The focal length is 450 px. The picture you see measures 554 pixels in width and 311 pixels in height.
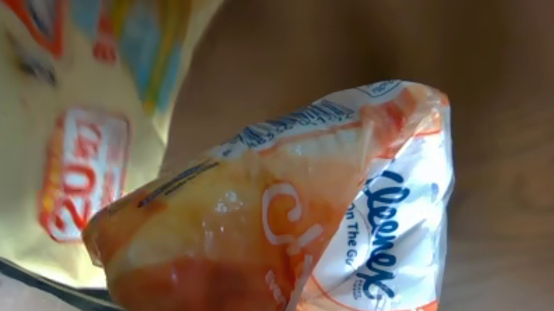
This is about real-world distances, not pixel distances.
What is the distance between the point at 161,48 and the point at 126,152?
0.036 metres

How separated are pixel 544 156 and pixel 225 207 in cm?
35.4

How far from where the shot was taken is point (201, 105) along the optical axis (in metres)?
0.185

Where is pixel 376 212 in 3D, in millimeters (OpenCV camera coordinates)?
(24, 14, 114)

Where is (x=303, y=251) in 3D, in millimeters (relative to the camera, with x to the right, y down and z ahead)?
(5, 17, 82)

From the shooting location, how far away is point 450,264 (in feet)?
1.068

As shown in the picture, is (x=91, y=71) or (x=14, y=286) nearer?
(x=91, y=71)

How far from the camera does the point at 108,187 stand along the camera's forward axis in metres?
0.128

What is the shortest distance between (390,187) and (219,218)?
5.3 centimetres

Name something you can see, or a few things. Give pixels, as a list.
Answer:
- tissue pack (332, 250)

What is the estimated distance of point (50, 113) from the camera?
0.337 ft

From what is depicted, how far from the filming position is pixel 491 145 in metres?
0.316

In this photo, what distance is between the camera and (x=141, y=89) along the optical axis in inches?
5.43

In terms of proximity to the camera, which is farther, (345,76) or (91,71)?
(345,76)

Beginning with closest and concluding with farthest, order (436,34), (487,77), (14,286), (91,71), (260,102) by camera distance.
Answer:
1. (91,71)
2. (14,286)
3. (260,102)
4. (436,34)
5. (487,77)

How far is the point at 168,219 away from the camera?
0.074 meters

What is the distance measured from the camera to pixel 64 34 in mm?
111
